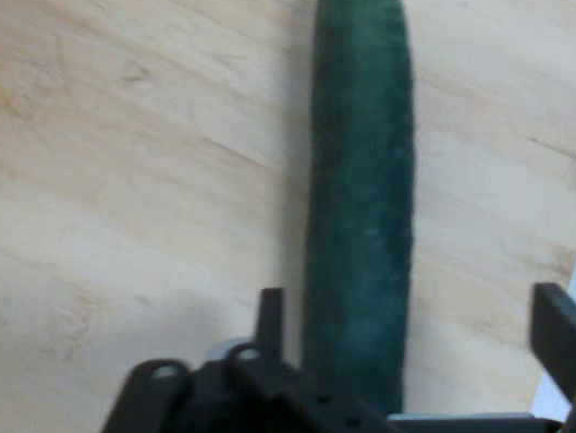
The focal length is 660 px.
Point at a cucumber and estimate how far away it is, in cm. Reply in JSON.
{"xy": [360, 197], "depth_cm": 23.1}
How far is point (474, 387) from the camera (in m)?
0.25
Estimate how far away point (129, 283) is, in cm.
23.8
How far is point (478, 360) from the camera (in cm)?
25.0
